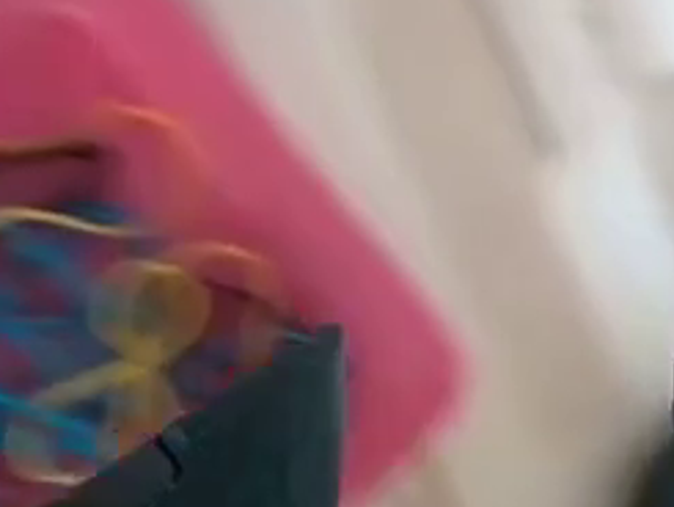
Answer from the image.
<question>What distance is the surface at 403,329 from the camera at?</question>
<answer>288 millimeters.</answer>
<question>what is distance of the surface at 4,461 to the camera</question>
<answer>268 millimeters.</answer>
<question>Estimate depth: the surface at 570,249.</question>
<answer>329 millimeters.</answer>
